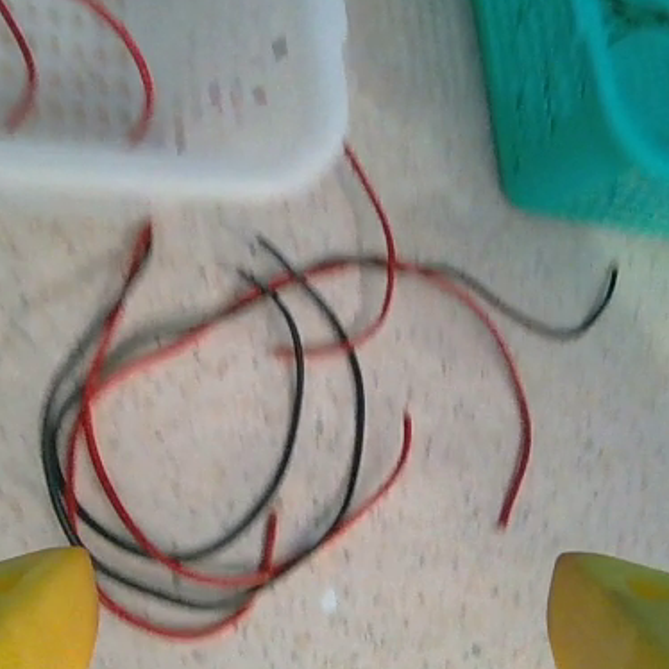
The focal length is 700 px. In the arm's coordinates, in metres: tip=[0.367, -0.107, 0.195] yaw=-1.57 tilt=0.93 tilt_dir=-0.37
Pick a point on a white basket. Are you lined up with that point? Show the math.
White basket: at (233, 13)
Where the gripper would land if lowered vertically: (100, 594)
Error right in the picture: about 0.014 m
Error up in the picture: about 0.207 m
Picture right, in the arm's axes = (cos(yaw), sin(yaw)) = (cos(-1.57), sin(-1.57)) = (0.001, -1.000)
Picture up, in the arm's axes = (-sin(yaw), cos(yaw)) = (1.000, 0.001)
Move = error right * picture right + error up * picture up = 0.014 * (0.001, -1.000) + 0.207 * (1.000, 0.001) = (0.207, -0.014) m
Goal = tip + move = (0.367, -0.107) + (0.207, -0.014) = (0.574, -0.121) m
Length of the move = sqrt(0.207^2 + (-0.014)^2) = 0.207 m
Lined up (within 0.02 m)? 0.207 >= 0.02, so no
